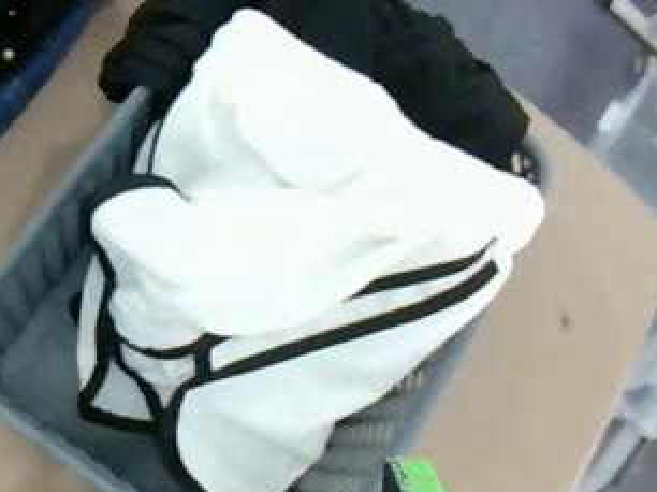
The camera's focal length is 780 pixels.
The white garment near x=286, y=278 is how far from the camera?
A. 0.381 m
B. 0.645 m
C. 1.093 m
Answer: A. 0.381 m
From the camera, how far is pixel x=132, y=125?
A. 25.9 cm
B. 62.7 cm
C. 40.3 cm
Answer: C. 40.3 cm
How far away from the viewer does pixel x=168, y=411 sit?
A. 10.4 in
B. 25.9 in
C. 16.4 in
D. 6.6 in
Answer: C. 16.4 in
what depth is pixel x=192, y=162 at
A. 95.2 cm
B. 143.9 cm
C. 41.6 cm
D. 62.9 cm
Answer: C. 41.6 cm
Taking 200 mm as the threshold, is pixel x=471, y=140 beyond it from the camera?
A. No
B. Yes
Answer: B. Yes
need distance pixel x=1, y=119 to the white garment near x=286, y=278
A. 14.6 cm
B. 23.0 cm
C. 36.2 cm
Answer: B. 23.0 cm
